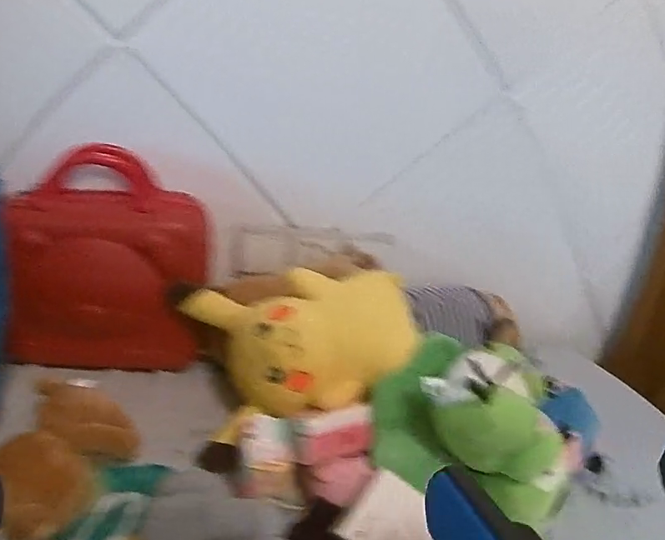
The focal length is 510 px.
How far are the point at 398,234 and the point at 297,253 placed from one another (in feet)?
0.56

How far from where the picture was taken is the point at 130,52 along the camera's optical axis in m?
0.61

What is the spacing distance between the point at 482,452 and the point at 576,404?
0.27 metres

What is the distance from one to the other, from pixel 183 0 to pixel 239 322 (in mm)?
435

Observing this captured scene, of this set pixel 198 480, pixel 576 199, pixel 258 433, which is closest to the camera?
pixel 198 480

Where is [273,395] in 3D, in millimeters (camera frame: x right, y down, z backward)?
(-62, 135, -541)

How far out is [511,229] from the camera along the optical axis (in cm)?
88.4

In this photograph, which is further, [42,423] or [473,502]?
[42,423]

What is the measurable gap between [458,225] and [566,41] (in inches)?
15.33

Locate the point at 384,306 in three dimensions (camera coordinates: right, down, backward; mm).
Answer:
(58, 39, -571)

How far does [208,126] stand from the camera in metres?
0.68

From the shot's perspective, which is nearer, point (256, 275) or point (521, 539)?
point (521, 539)

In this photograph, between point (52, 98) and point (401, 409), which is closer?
point (401, 409)

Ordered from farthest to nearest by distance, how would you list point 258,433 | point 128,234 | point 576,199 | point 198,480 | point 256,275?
point 576,199, point 256,275, point 128,234, point 258,433, point 198,480

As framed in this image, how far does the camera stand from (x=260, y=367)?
0.55 meters

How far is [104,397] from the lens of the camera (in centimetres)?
46.1

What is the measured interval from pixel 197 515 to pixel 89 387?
0.631ft

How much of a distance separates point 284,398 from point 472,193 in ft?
1.61

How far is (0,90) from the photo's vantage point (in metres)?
0.57

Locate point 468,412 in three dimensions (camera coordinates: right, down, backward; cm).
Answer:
(13.0, 12.7, -45.3)

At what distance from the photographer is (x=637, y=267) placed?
3.324 ft

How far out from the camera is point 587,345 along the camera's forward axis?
1069 millimetres

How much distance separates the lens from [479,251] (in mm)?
884
